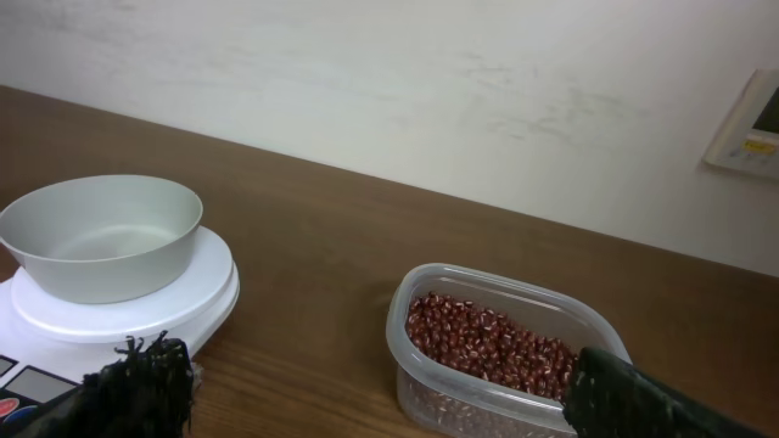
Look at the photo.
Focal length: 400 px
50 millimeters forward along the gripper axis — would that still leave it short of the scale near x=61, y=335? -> yep
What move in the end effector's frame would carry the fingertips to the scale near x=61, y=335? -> left by 204 millimeters; down by 97 millimeters; forward by 119 millimeters
